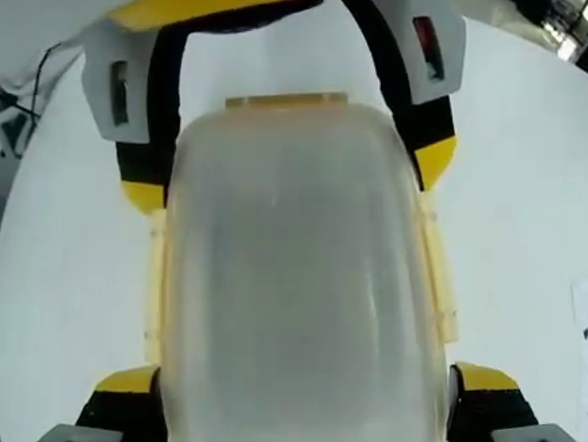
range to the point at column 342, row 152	5.4 in
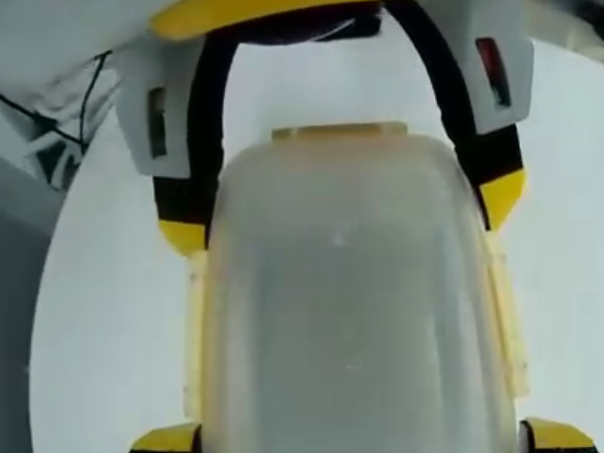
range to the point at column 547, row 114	9.3 in
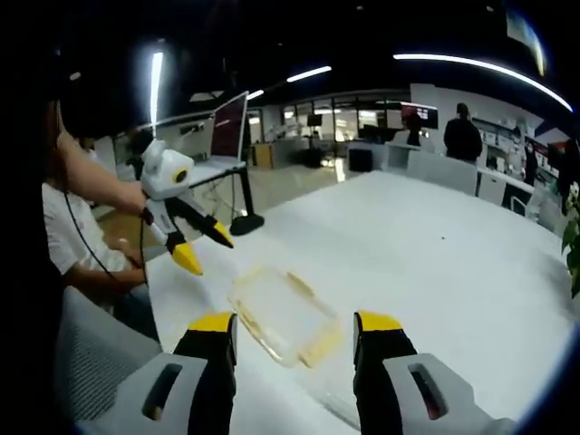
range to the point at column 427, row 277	11.3 in
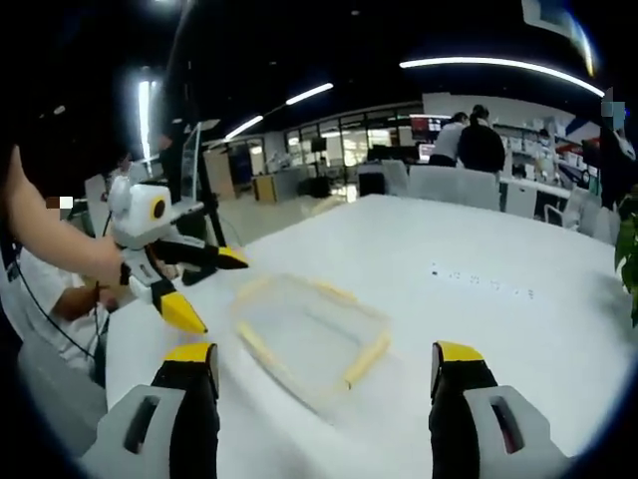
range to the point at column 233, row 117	174.7 in
